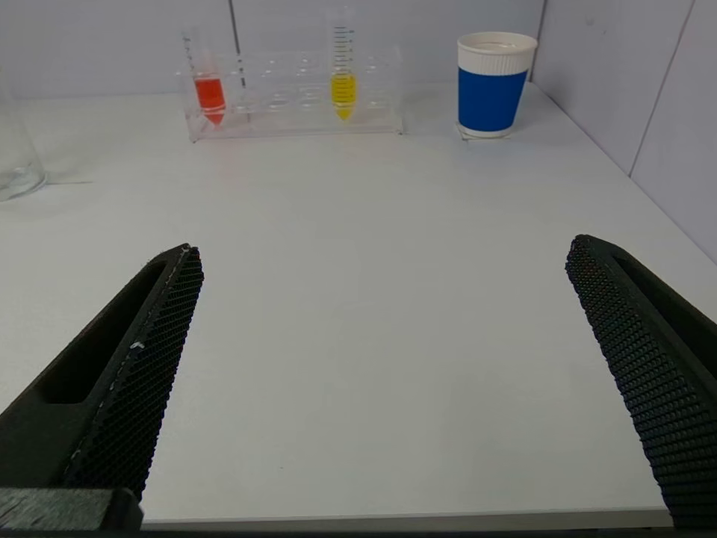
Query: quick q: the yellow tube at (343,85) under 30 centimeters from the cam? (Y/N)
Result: N
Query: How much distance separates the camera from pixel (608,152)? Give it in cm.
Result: 48.8 centimeters
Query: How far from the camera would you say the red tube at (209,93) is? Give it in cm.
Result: 52.0 centimeters
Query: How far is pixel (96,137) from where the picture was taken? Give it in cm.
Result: 55.6 centimeters
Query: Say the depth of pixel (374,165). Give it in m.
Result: 0.478 meters
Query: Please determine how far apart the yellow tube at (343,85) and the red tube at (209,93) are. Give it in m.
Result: 0.145 meters
